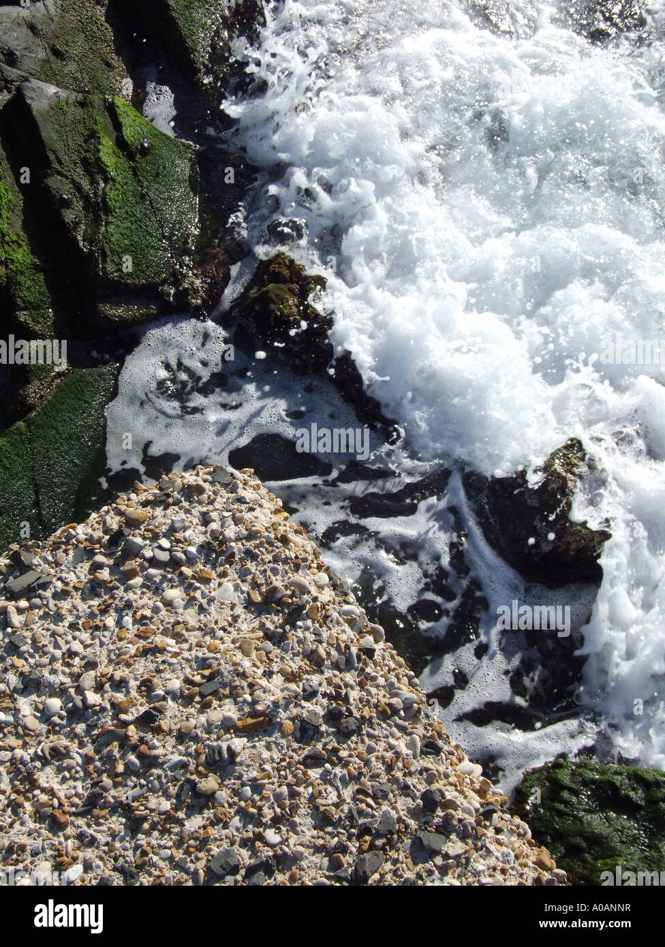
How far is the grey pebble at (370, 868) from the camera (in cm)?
468.4
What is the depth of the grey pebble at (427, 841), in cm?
486.7
